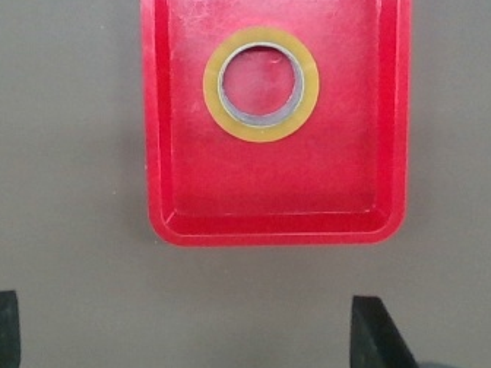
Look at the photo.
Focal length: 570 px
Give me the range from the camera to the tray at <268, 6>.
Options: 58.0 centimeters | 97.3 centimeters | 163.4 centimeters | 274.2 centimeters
58.0 centimeters
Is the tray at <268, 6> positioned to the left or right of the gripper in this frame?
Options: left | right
right
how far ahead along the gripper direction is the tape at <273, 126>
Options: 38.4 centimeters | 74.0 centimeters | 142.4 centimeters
38.4 centimeters
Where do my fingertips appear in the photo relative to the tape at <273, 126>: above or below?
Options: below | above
below
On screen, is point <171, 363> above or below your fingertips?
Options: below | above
below
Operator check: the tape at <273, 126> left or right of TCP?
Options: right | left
right
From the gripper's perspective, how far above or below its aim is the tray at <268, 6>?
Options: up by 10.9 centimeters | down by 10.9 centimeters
up by 10.9 centimeters
